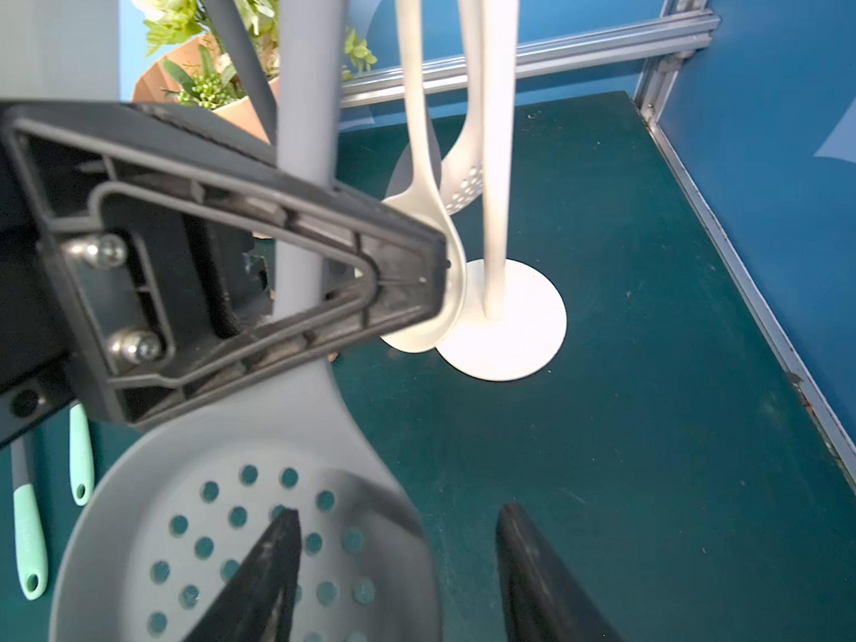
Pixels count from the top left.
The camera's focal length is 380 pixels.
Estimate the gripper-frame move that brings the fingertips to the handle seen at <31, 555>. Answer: 32.3 centimetres left, 24.7 centimetres down and 15.0 centimetres forward
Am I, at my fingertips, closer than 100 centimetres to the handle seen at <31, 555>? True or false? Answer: True
